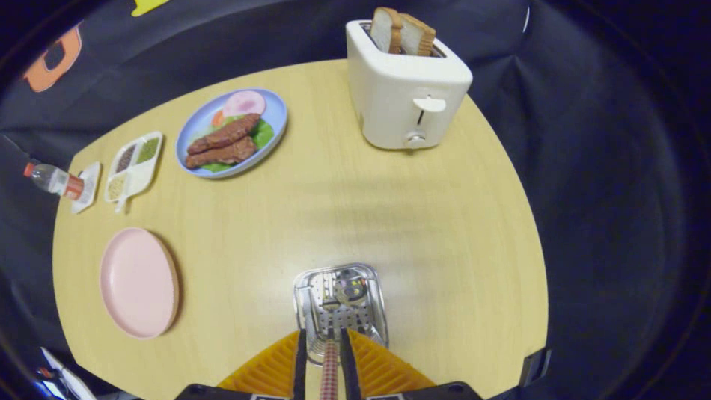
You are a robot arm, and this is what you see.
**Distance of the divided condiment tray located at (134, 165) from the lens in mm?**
332

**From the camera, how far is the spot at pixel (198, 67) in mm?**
452

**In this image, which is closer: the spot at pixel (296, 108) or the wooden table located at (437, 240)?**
wooden table located at (437, 240)

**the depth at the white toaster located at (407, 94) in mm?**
234

